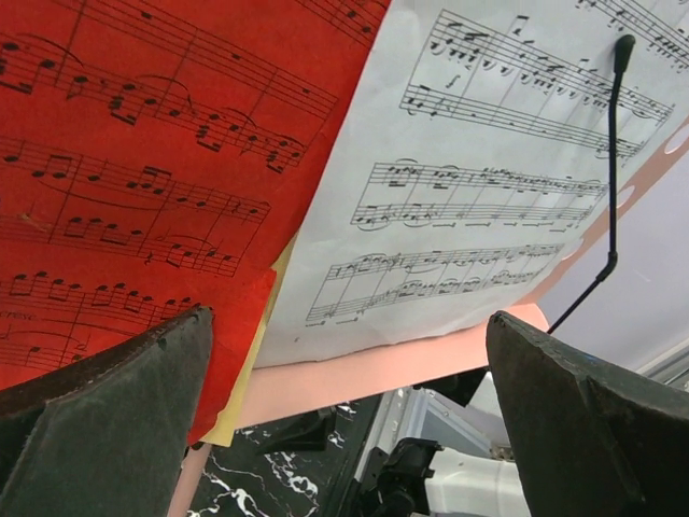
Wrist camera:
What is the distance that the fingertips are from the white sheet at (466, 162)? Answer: I'd put it at 7.5 cm.
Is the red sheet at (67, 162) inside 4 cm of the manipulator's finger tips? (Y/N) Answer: N
